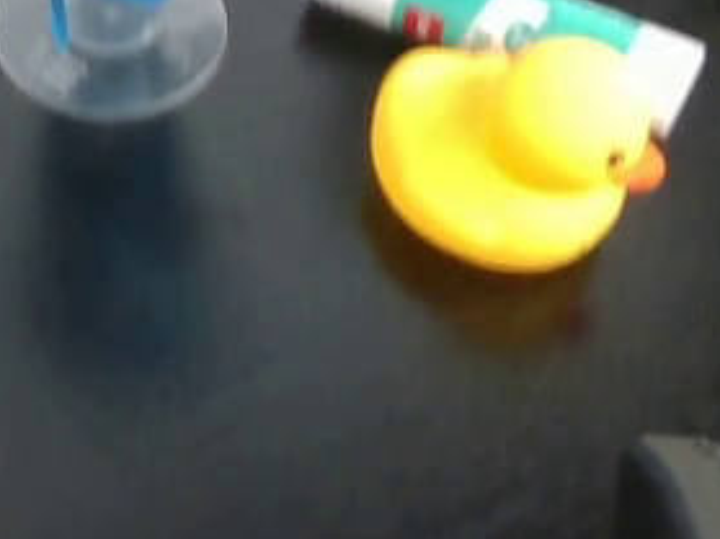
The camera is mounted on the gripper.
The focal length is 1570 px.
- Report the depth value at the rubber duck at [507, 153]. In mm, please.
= 288
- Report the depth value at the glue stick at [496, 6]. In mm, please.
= 324
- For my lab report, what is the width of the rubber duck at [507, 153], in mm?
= 52
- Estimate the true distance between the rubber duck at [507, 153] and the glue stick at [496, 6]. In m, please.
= 0.048
